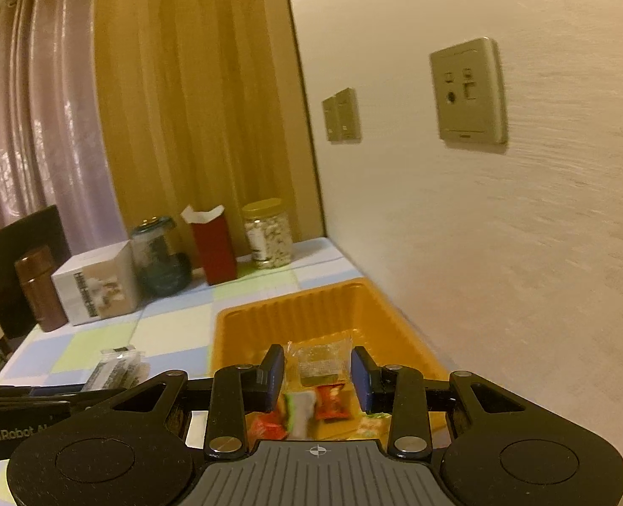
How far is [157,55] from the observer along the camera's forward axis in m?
0.592

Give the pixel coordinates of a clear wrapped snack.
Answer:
(318, 359)

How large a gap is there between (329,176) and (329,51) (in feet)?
0.944

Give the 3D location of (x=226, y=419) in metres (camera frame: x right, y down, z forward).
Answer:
(-0.020, 0.038, 0.063)

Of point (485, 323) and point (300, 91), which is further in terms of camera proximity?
point (300, 91)

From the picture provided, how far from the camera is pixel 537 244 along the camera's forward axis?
0.186m

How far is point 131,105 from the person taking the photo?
0.617 metres

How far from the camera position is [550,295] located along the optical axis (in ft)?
0.587

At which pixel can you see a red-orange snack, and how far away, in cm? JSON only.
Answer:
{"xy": [331, 401], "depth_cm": 29.6}

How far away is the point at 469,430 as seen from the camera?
2.17 inches

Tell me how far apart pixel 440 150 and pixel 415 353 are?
0.199 meters

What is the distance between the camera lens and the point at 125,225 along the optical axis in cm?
70.1

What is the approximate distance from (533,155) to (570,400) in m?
0.181

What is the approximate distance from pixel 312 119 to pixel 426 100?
479 mm

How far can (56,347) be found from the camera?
1.652ft

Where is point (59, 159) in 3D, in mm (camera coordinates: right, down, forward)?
(-1361, -540, 1255)

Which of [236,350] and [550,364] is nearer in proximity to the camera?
[550,364]

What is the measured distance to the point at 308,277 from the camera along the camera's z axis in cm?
63.1

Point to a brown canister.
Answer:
[39,287]

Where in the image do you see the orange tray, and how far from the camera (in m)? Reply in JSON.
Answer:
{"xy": [276, 319], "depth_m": 0.423}
